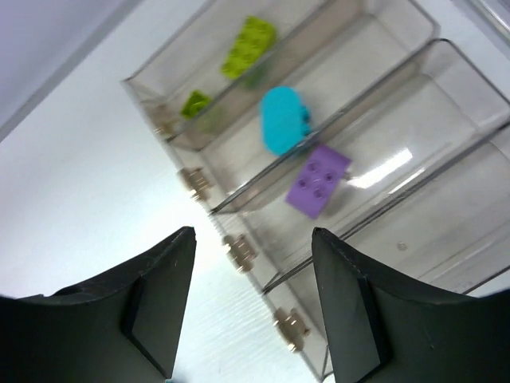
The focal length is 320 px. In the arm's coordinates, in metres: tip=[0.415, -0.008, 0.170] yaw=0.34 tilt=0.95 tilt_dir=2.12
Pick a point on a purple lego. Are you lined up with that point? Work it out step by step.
Purple lego: pixel (321, 175)
Spot straight below the gripper: (304, 221)
Offset right in the image ≈ 0.022 m
Offset up in the image ≈ 0.040 m
Image right, in the arm's axes = (cos(yaw), sin(yaw)) = (cos(0.34), sin(0.34)) = (0.943, 0.333)
Image up, in the arm's axes = (-sin(yaw), cos(yaw)) = (-0.333, 0.943)
Move = offset right · image right + offset up · image up = 0.022 · (0.943, 0.333) + 0.040 · (-0.333, 0.943) = (0.007, 0.045) m
Target = tip + move = (0.415, -0.008) + (0.007, 0.045) = (0.422, 0.037) m
Length of the move = √(0.007² + 0.045²) = 0.046 m
Lined up (within 0.02 m)? 0.046 ≥ 0.02, so no
